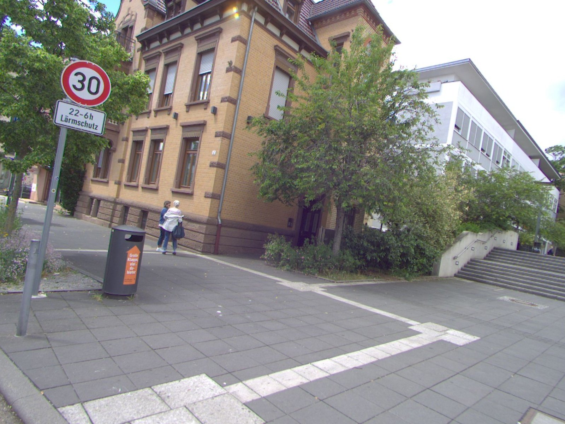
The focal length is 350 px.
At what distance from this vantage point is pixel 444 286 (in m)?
11.5

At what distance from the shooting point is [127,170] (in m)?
17.7

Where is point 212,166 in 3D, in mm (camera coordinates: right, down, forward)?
(-2535, -1570, 12755)

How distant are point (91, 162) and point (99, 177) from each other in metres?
14.4

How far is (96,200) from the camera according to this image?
64.1ft

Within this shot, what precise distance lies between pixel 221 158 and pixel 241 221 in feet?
8.05

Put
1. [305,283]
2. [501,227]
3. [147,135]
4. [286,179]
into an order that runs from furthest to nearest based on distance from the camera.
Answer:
[501,227]
[147,135]
[286,179]
[305,283]

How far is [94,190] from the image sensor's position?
20047 mm

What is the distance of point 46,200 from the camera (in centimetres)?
2939

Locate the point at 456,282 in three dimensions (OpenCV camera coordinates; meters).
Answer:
(6.73, 2.61, 13.18)

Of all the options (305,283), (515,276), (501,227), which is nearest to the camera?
(305,283)

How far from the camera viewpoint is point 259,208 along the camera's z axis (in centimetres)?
1418

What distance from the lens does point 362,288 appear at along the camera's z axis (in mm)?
9189

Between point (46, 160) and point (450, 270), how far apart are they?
47.2 feet

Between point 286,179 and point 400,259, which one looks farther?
point 400,259

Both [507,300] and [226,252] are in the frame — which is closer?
[507,300]

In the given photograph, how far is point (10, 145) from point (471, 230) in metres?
17.6

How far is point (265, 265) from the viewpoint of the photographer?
1124cm

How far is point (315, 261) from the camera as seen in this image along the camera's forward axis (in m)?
10.6

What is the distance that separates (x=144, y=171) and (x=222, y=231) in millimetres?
5912

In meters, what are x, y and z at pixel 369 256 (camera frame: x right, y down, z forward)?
(2.88, 1.41, 11.29)

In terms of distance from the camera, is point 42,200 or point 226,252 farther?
point 42,200

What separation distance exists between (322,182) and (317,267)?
9.36 feet
